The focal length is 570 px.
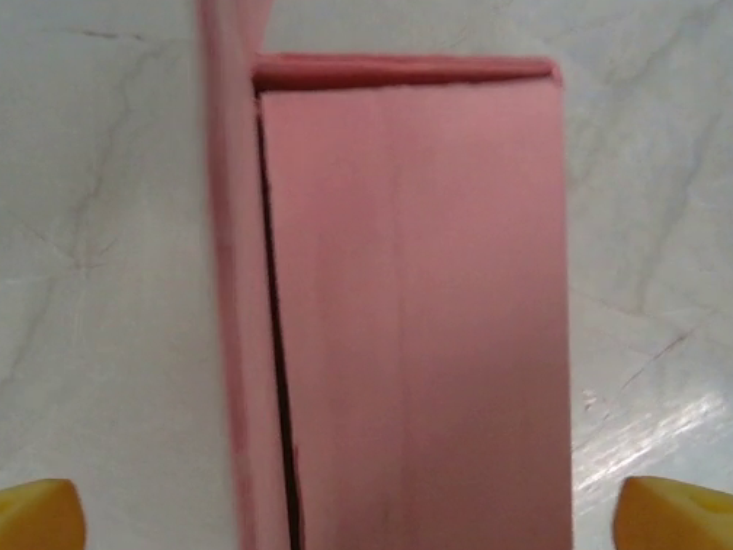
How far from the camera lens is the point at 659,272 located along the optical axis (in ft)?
0.60

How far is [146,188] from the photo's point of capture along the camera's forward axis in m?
0.17

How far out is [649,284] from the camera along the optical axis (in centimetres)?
18.2

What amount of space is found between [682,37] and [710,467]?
0.14 m

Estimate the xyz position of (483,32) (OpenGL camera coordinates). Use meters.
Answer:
(0.035, 0.072, -0.174)

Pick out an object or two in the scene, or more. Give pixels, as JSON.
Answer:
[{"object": "pink thin-card paper box", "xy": [416, 351]}]

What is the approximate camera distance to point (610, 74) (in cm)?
17.7

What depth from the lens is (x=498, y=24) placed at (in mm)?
174

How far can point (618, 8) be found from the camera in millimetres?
176

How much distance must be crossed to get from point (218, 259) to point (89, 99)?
0.06m

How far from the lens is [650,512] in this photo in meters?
0.08

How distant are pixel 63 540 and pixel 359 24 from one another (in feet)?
0.50

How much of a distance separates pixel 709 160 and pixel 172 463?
192 millimetres

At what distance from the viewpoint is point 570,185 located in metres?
0.18

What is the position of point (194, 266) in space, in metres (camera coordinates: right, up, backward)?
(-0.053, 0.002, -0.172)
